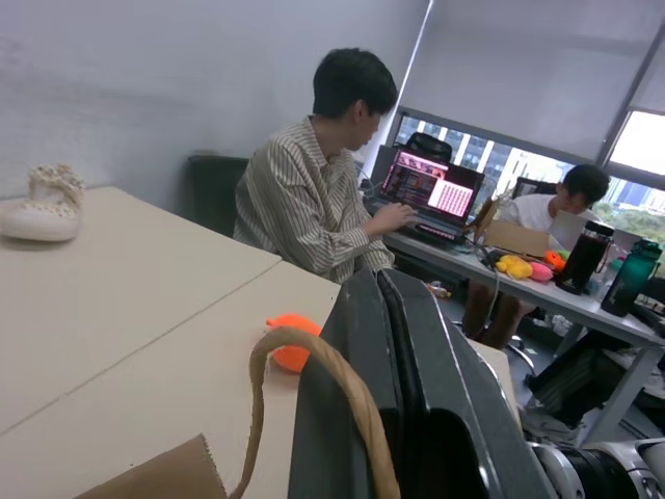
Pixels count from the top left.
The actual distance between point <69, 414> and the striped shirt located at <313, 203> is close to 77.3 centimetres.
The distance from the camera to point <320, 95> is 103.4 centimetres.
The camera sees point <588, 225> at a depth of 138.3 centimetres.
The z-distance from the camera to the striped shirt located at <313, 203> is 104.9 centimetres.
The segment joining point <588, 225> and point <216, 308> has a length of 133.3 centimetres.
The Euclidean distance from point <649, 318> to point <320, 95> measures 118.5 centimetres.
